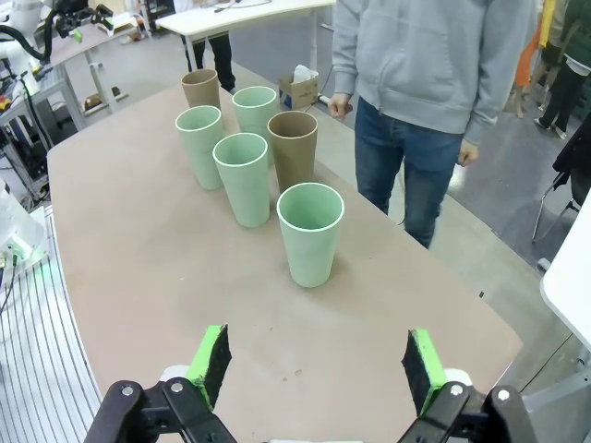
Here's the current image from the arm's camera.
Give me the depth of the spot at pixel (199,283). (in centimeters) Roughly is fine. Its depth is about 55 cm.
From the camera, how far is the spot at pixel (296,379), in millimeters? Depth: 447 mm.
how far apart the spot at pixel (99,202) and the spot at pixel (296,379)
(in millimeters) I'd say 596 mm.
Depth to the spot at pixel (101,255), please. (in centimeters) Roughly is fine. About 59 cm from the camera.
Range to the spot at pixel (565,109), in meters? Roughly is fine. About 2.27 m from the camera.
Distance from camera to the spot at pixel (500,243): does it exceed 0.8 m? yes
